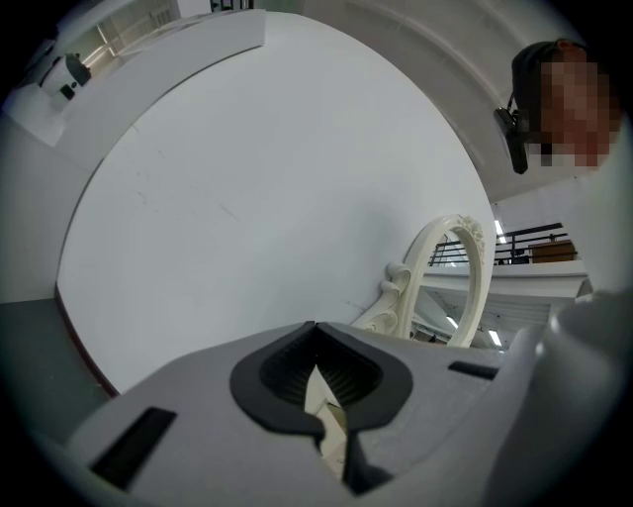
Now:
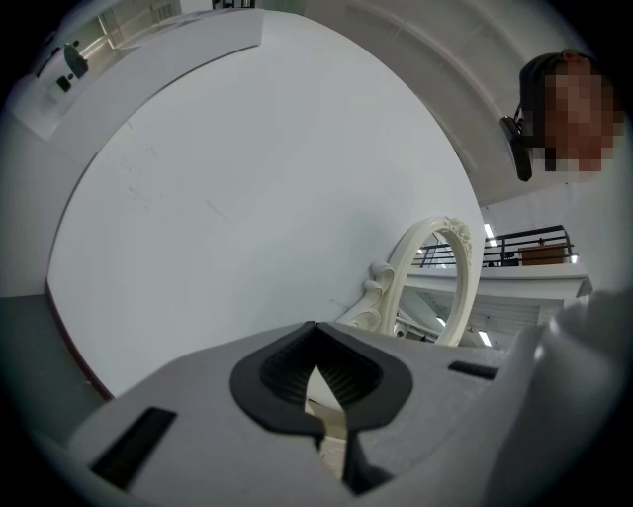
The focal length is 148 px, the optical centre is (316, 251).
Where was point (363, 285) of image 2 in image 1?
[379, 286]
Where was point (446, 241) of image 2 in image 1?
[457, 239]
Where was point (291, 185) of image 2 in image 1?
[304, 186]
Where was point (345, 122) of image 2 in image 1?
[355, 121]
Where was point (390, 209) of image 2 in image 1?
[403, 208]
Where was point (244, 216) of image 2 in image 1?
[258, 218]
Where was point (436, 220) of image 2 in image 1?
[450, 219]
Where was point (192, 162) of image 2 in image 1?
[202, 165]
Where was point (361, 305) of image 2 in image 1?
[378, 306]
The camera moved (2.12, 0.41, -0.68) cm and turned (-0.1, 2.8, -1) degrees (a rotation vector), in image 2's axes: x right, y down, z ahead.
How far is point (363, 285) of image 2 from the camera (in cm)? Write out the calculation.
Match in image 1: (379, 286)
Lens distortion: small
Without the rotation = (379, 286) rotated by (0.1, -2.8, 1) degrees = (370, 286)
Shift in x = 370 − 363 = 7 px, too small to triangulate
Depth ≈ 42.3 cm
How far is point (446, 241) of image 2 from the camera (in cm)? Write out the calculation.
Match in image 1: (457, 239)
Lens distortion: too large to triangulate
Depth ≈ 56.1 cm
